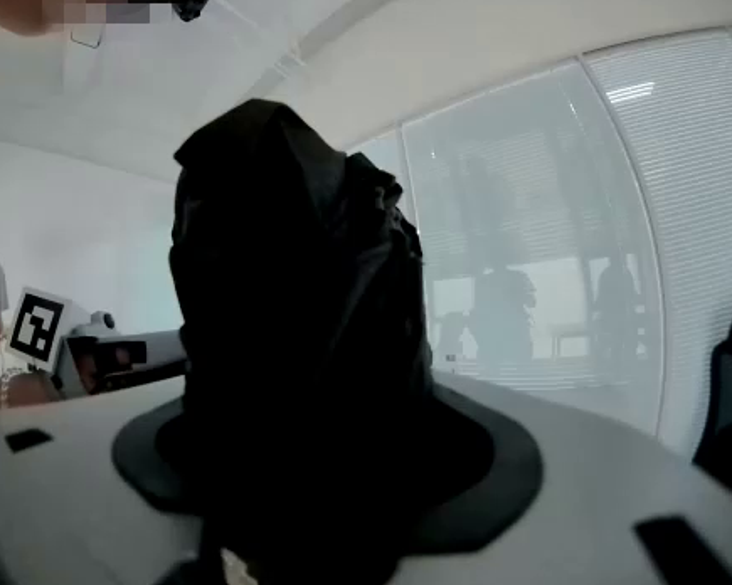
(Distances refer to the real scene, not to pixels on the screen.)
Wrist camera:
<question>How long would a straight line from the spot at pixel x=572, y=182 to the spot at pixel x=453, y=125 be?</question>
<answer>about 28.1in</answer>
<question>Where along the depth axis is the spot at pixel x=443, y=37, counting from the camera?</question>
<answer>about 45.5in</answer>
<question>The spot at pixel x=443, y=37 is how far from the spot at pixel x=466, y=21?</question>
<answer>about 8.1in</answer>
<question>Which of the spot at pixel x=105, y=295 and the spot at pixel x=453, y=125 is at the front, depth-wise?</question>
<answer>the spot at pixel x=453, y=125</answer>
